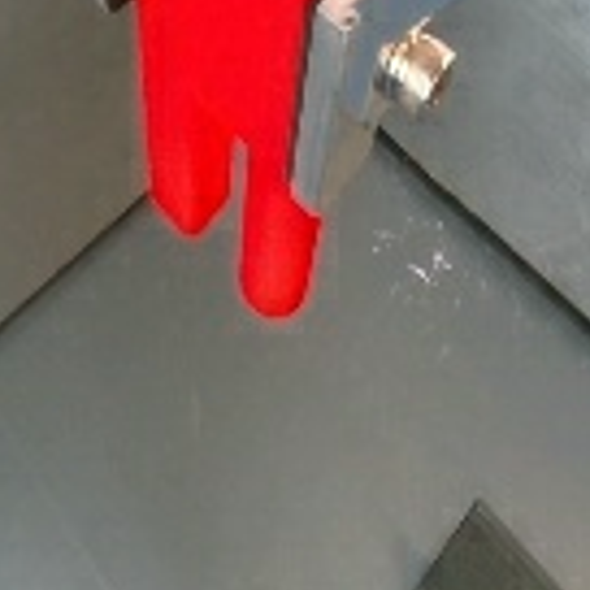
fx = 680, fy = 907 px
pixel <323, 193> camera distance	13cm
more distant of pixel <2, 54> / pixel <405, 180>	Pixel <405, 180>
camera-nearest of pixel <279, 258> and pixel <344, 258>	Pixel <279, 258>
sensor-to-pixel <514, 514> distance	35cm
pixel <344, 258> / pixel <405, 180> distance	6cm
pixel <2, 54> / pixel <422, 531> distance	27cm
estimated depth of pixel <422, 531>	34cm
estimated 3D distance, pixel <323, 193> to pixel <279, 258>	4cm
